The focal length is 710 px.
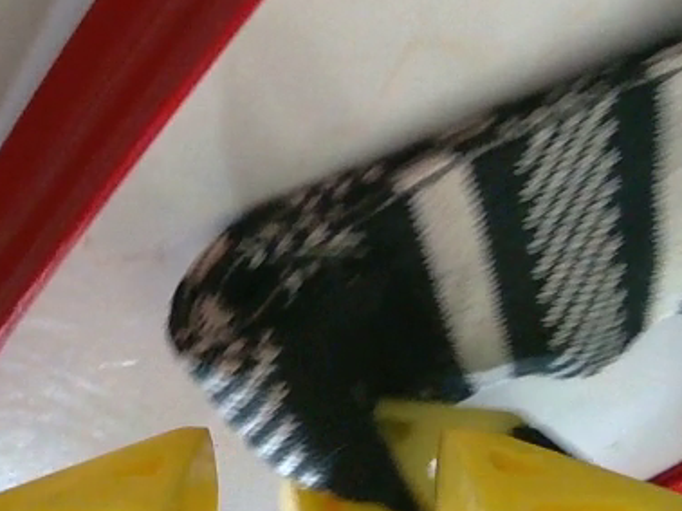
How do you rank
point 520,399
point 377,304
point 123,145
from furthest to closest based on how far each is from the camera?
1. point 520,399
2. point 377,304
3. point 123,145

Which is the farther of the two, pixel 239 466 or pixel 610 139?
pixel 239 466

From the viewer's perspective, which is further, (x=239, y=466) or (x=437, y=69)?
(x=239, y=466)

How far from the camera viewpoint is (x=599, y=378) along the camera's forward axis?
211 millimetres

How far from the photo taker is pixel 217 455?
167 millimetres

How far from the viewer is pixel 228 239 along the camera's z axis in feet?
0.375

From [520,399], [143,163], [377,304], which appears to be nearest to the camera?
[143,163]

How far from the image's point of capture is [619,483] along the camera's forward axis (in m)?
0.077

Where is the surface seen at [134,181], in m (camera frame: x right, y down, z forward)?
(-0.030, -0.011, 0.102)

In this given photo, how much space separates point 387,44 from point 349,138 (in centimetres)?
1.7

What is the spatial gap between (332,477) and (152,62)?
7.9 centimetres

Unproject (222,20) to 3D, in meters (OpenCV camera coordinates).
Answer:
(-0.012, -0.023, 0.069)

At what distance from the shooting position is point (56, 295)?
0.112m

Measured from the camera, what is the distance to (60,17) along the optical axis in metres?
0.080

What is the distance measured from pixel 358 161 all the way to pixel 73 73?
0.049 meters

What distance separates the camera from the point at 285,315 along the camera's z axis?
11.0 cm

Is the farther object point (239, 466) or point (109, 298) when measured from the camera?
point (239, 466)

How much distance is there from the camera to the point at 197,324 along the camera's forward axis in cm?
11.1

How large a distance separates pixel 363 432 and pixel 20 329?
0.060 m

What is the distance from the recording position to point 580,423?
231 mm

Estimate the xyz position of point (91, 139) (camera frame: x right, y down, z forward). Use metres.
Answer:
(-0.028, -0.013, 0.077)

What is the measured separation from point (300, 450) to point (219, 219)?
40mm
